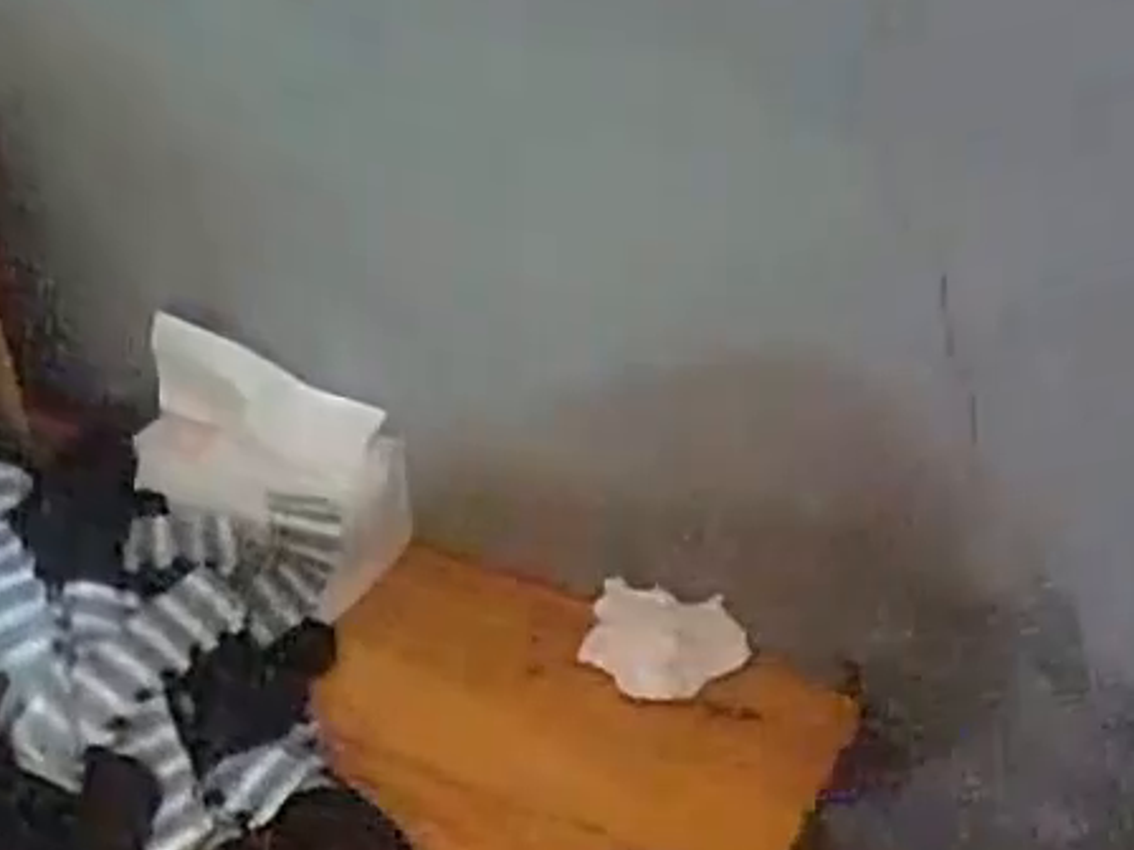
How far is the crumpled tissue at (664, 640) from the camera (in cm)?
74.7
